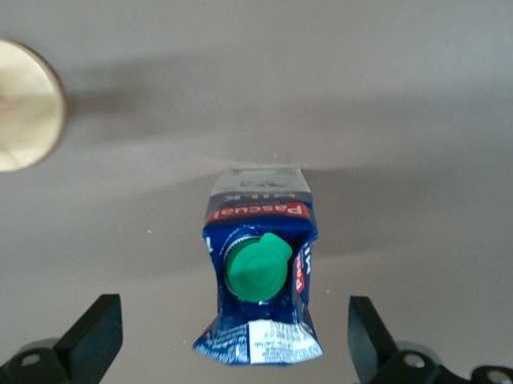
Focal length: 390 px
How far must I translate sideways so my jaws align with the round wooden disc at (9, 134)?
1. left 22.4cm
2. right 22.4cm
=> 1.
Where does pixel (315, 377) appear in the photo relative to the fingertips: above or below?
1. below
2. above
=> 1.
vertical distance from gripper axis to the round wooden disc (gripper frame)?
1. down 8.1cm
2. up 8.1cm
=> 2.
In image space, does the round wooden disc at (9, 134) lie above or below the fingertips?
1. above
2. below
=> 1.
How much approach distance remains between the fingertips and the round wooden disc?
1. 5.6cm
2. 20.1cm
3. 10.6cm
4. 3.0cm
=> 2.
